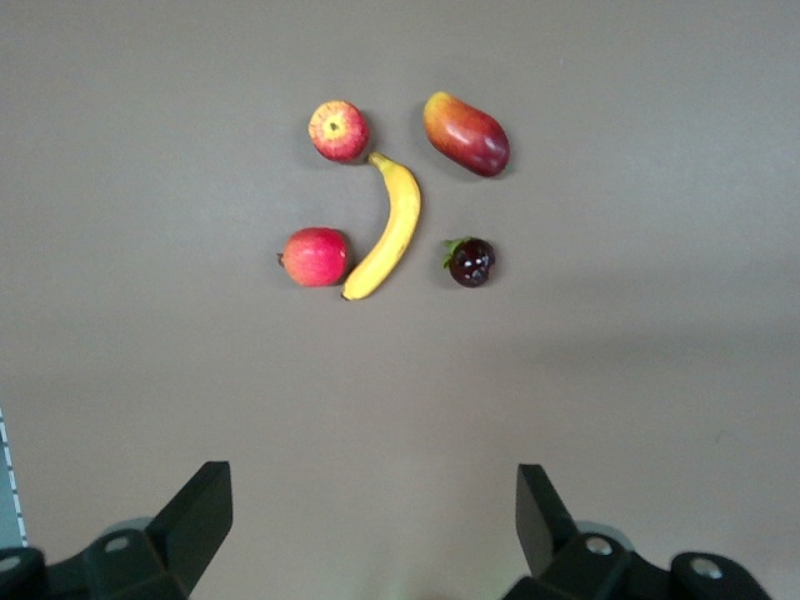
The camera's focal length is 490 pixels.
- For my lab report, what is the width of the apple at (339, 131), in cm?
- 7.1 cm.
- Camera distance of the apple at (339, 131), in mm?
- 567 mm.
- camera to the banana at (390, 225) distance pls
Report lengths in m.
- 0.608 m.
